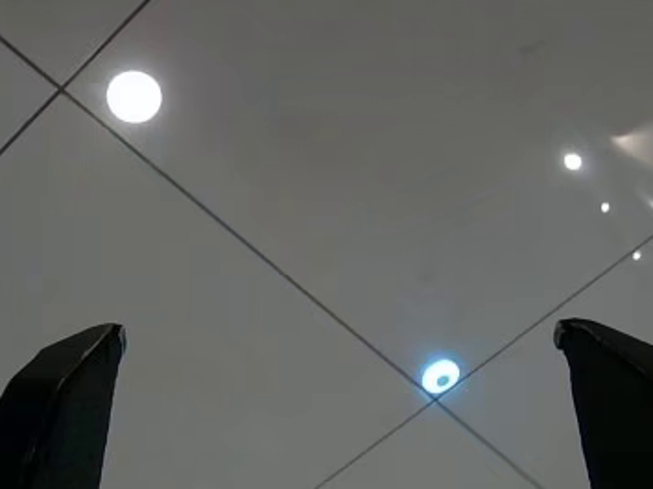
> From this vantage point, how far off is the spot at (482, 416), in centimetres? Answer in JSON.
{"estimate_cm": 94.2}
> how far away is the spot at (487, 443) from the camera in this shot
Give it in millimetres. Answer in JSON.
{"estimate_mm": 963}
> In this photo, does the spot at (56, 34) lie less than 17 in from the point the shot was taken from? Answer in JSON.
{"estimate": false}
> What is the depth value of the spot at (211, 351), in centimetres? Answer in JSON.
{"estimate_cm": 80.9}
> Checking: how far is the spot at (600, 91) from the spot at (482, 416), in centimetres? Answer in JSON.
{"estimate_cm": 40.8}
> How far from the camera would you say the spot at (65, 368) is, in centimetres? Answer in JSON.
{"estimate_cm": 9.1}
